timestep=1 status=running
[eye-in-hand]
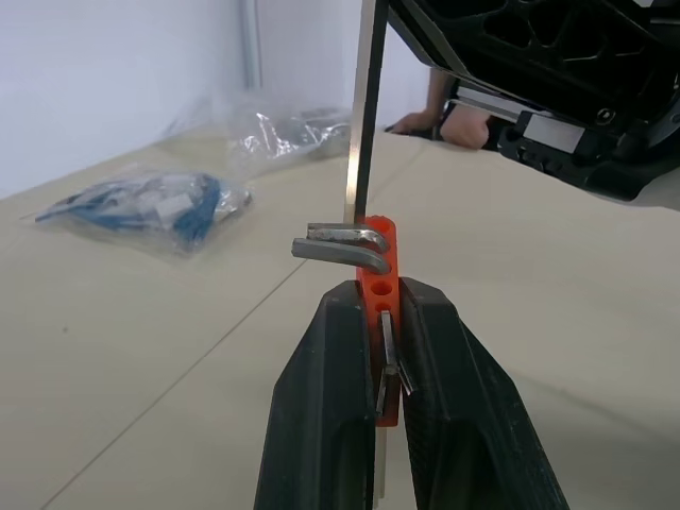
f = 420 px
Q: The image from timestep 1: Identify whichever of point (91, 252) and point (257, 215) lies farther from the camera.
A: Point (257, 215).
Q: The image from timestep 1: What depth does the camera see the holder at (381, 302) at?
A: 83 mm.
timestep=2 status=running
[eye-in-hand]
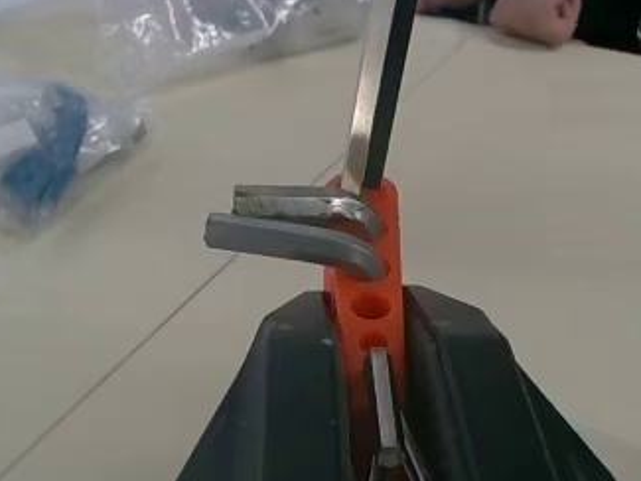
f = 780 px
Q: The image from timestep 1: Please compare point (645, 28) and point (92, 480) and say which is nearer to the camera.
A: Point (645, 28).
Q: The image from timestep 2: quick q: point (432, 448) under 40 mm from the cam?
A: No.
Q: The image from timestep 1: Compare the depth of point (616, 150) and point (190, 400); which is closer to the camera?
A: Point (616, 150).
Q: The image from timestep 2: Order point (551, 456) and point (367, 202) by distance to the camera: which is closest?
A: Point (551, 456).
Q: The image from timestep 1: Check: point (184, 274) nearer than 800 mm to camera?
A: Yes.
